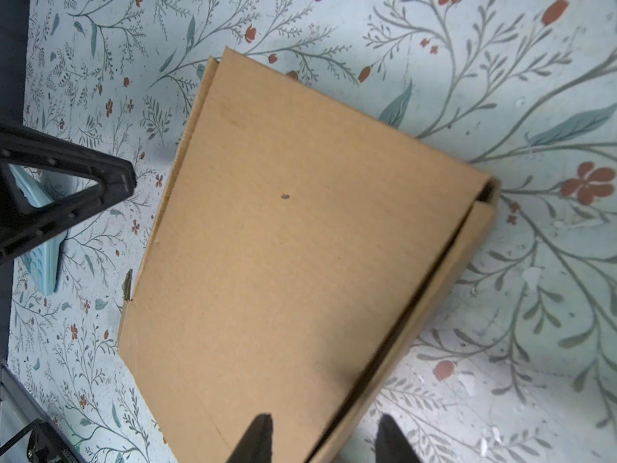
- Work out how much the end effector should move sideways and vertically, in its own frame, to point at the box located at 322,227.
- 0.2 centimeters to the left; 4.8 centimeters up
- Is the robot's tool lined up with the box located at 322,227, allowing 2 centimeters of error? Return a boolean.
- false
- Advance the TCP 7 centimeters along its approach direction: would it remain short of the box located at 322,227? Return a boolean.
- false
